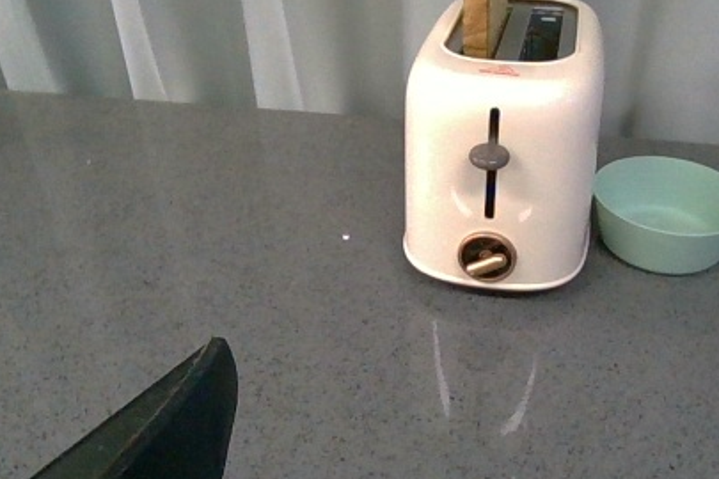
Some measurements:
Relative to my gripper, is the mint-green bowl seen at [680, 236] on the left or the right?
Right.
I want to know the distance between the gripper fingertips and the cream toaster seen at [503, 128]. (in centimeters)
33.5 cm.
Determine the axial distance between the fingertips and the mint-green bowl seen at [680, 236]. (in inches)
13.6 in.
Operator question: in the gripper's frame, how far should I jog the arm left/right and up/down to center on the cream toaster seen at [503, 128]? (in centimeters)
Right 2.5 cm, down 9.7 cm.
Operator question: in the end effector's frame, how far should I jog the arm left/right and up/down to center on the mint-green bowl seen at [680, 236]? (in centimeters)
Right 15.4 cm, down 18.9 cm.
